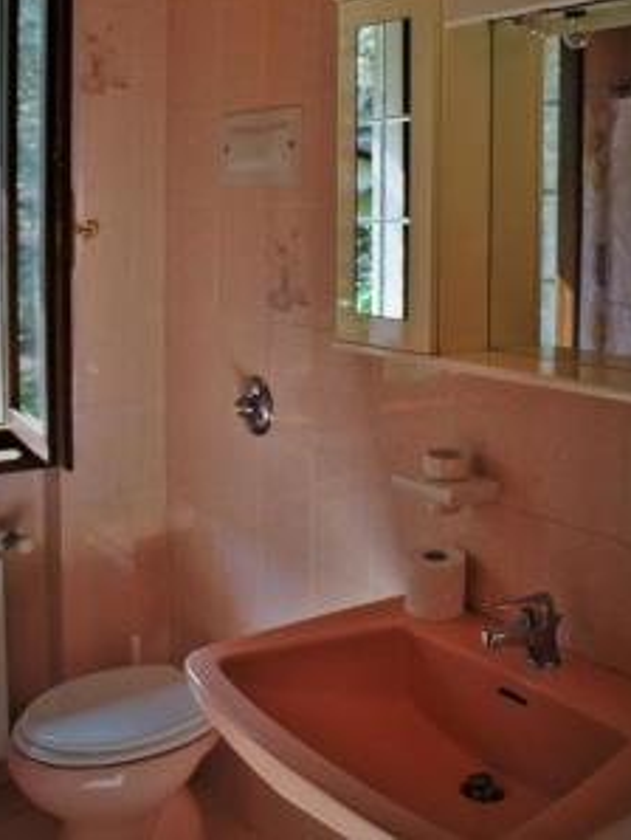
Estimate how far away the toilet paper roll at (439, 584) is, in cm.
162.8
